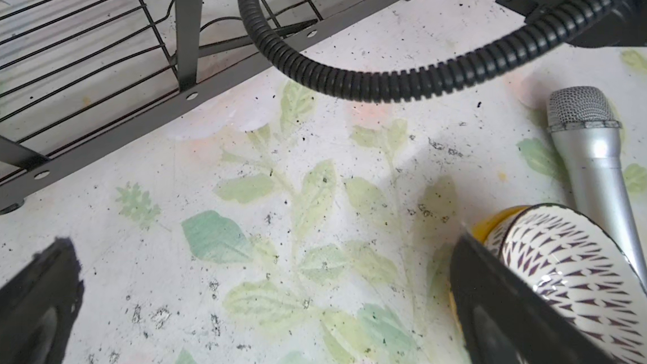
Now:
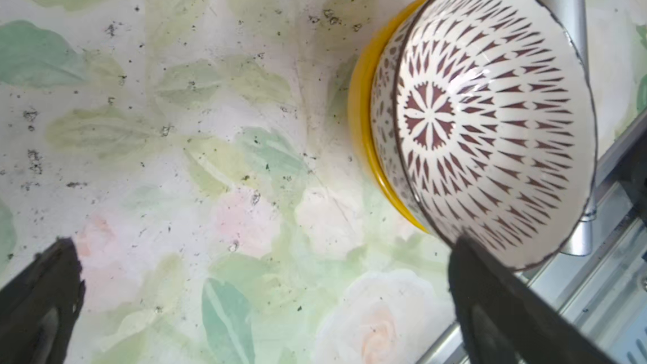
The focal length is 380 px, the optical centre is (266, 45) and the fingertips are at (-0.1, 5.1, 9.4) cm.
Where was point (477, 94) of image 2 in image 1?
[554, 288]
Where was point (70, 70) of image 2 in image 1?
[241, 250]
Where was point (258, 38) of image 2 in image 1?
[371, 227]
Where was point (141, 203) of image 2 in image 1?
out of view
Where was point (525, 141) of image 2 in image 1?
[601, 335]
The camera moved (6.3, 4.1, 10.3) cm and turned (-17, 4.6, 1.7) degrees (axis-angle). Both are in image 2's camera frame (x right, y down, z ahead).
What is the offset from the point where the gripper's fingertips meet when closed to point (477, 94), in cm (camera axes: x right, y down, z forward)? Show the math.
Match in image 1: (554, 288)
Lens distortion: small, but non-square pixels can throw off triangulation
Depth by eye ≈ 21.0 cm
Right of the camera ≈ 11.7 cm
Down from the camera ≈ 2.5 cm
From the fingertips = (right, down, depth) - fingertips = (11.7, 2.5, 21.0) - (-0.1, 5.1, 9.4) = (11.8, -2.6, 11.6) cm
Between the fingers? no
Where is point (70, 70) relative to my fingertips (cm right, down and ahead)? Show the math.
Match in image 1: (241, 250)
Lens distortion: small
Corrected for the turn = (241, 250) rotated by (17, -4.6, -1.7) degrees = (218, 123)
Disparity in x = 218 - 70 = 148 px
Pixels from centre = 218 - 266 = -48 px
Depth = (focal length · move right - pixels from centre · move ahead) / disparity = (380 · 6.3 - (-48) · 10.3) / 148 = (2394 - (-494.4)) / 148 = 2888.4 / 148 = 19.5 cm
Right of the camera = (x - centre x) · depth / focal length = (70 - 266) · 19.5 / 380 = -10.1 cm
Down from the camera = (y - centre y) · depth / focal length = (70 - 45) · 19.5 / 380 = 1.3 cm
From the fingertips = (right, down, depth) - fingertips = (-10.1, 1.3, 19.5) - (-0.1, 5.1, 9.4) = (-10.0, -3.8, 10.1) cm
Between the fingers? no
